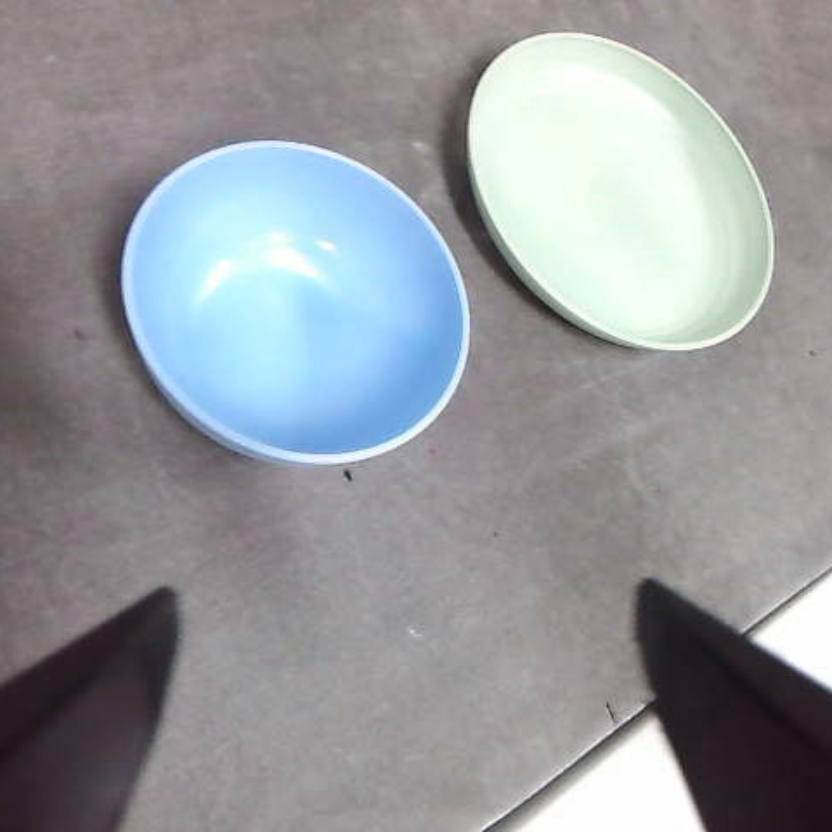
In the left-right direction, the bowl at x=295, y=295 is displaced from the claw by 5.3 centimeters left.
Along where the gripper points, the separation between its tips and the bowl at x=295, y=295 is 24.6 centimeters.
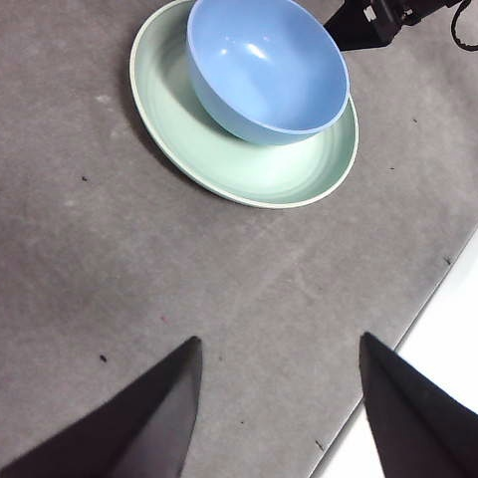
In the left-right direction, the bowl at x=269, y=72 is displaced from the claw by 1.3 centimeters left.
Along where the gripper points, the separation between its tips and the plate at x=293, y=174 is 28.3 centimeters.
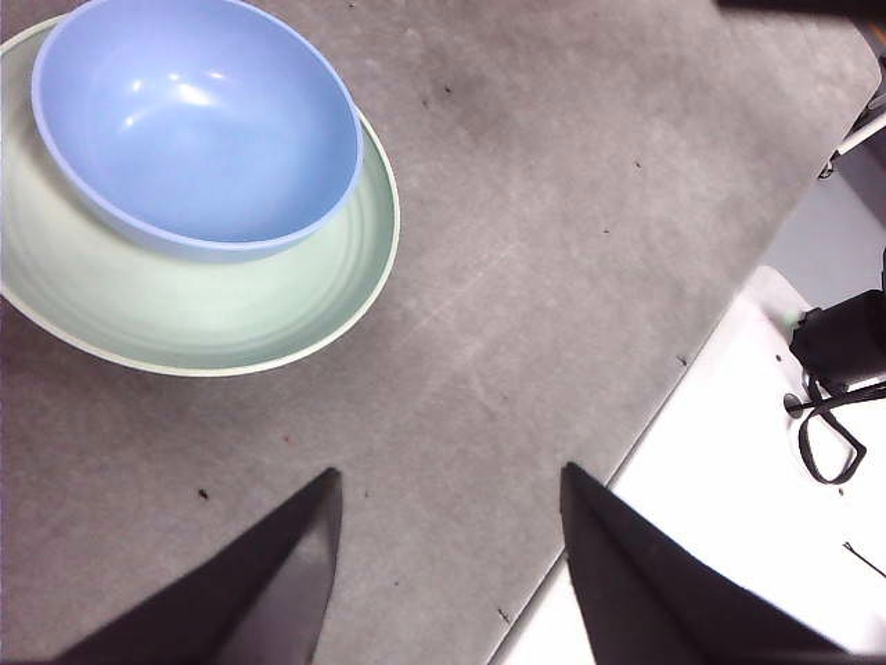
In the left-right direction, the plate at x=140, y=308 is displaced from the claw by 13.9 centimeters left.
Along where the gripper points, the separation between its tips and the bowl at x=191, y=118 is 23.6 centimeters.
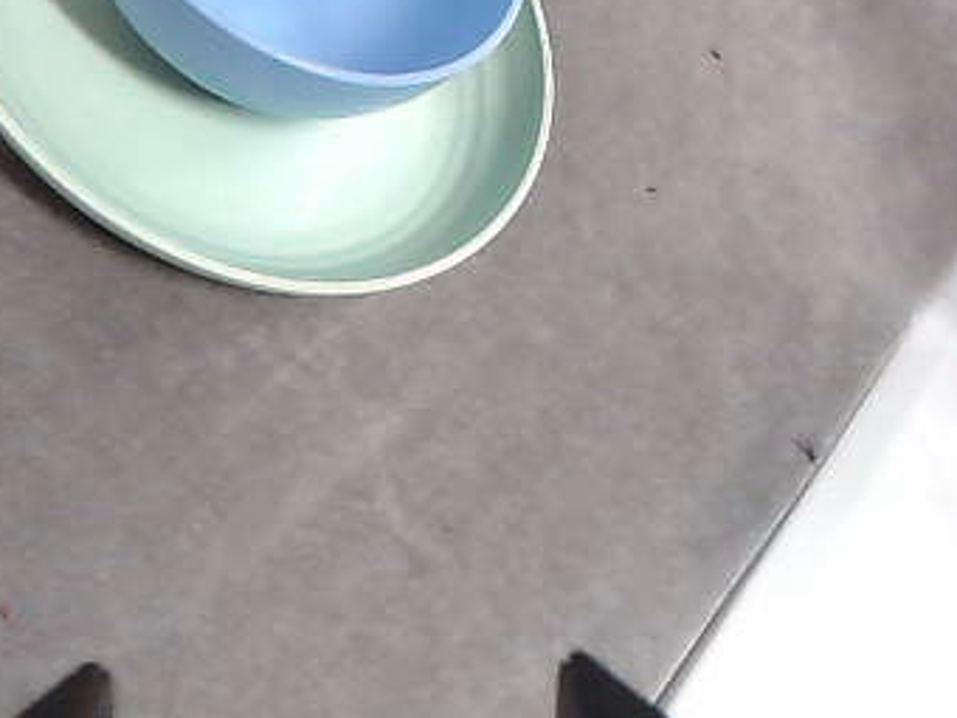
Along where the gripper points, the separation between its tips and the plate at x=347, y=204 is 28.0 centimeters.
